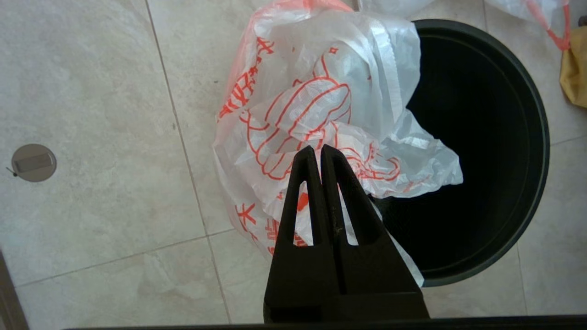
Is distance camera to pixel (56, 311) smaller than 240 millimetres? No.
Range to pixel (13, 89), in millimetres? Roughly 467 millimetres.
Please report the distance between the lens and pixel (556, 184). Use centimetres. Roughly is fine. About 67 centimetres.
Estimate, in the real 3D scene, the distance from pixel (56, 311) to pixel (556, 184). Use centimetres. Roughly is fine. Straight line: 103 centimetres.
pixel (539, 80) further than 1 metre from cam No.
